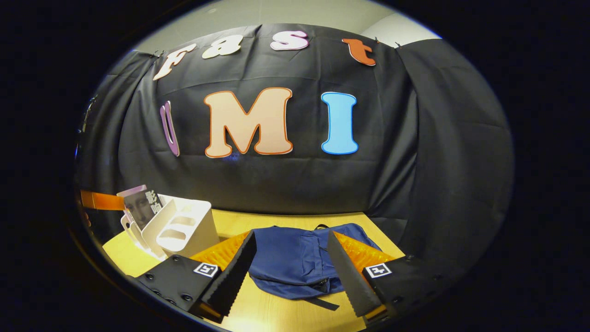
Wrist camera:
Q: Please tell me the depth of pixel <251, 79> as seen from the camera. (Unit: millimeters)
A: 477 millimeters
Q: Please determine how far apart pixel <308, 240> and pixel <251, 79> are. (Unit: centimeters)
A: 68.9 centimeters
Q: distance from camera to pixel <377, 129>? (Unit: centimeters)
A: 55.6 centimeters
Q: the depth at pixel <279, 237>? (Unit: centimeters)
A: 37.0 centimeters
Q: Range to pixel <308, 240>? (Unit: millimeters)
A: 378 millimeters
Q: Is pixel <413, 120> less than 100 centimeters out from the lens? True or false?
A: true
